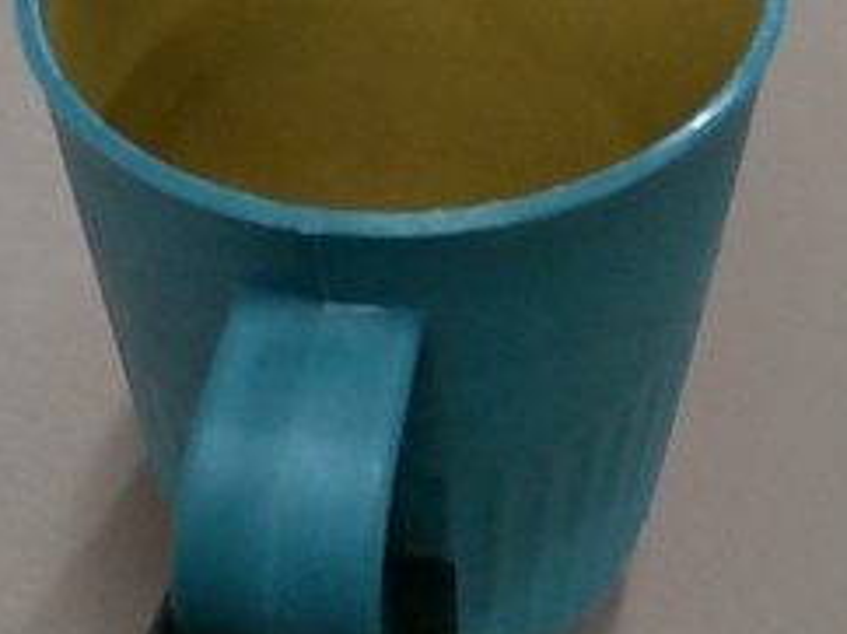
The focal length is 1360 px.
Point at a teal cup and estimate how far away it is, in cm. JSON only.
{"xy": [397, 40], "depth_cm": 18.5}
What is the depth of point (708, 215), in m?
0.139
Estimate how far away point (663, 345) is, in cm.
14.8
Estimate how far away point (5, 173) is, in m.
0.239
